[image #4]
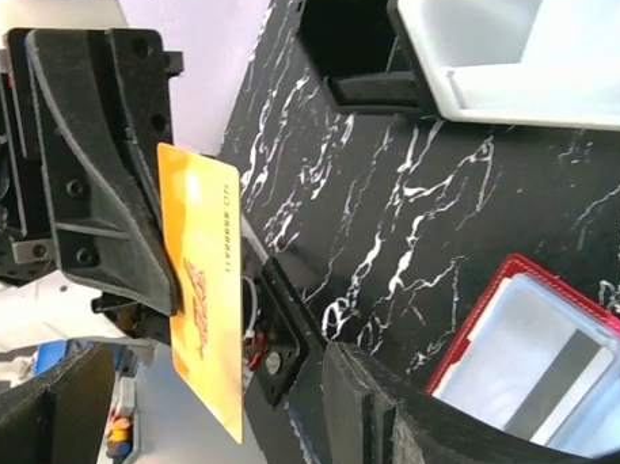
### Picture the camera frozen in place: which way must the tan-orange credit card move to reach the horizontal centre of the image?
right

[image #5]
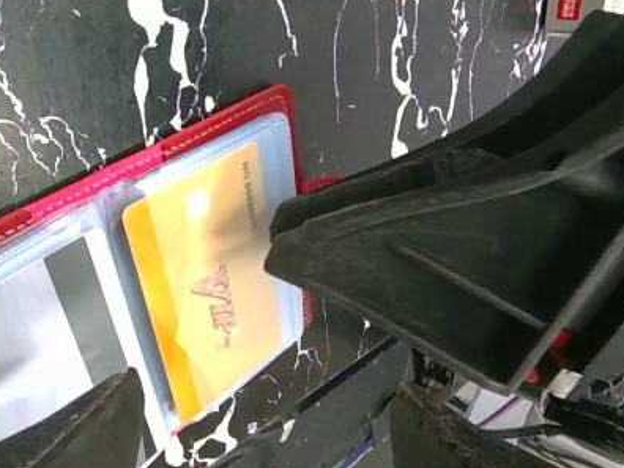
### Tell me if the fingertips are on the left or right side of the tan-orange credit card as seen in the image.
right

